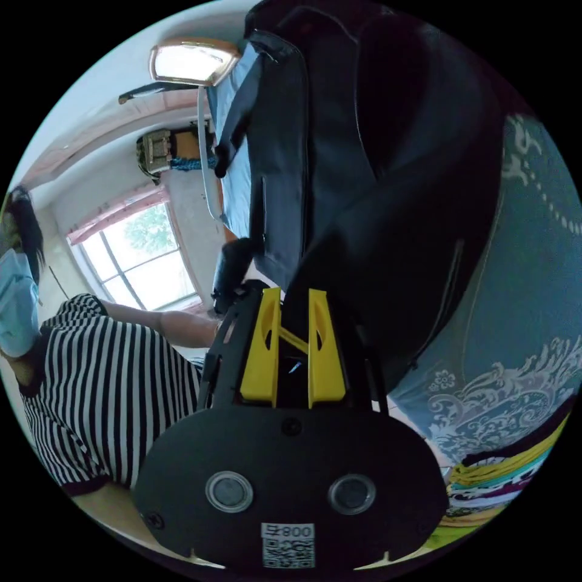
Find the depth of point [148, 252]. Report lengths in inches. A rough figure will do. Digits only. 88
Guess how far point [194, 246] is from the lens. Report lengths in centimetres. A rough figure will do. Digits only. 251
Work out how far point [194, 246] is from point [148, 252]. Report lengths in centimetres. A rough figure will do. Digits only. 85
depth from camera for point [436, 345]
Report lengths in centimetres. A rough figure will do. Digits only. 18
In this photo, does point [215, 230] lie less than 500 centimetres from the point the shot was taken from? Yes
